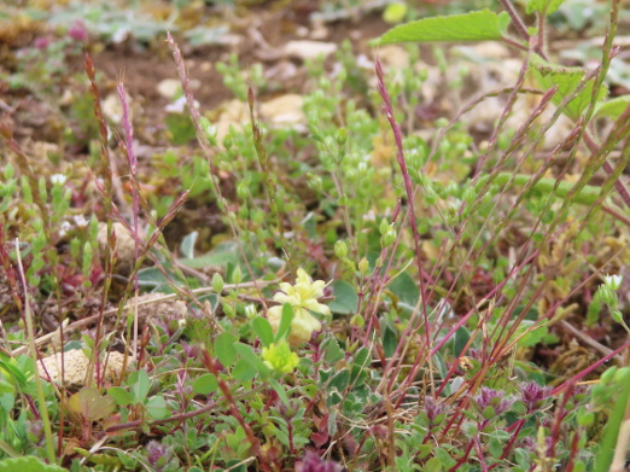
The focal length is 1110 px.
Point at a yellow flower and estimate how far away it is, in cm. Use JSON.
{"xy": [301, 307], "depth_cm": 21.2}
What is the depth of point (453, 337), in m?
0.243
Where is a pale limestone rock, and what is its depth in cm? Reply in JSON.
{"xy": [79, 367], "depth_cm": 22.9}
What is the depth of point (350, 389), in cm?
21.8
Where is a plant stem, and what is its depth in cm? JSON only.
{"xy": [35, 361], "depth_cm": 20.1}
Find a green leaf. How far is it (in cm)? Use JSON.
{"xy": [450, 28], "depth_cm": 25.0}
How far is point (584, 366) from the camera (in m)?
0.251
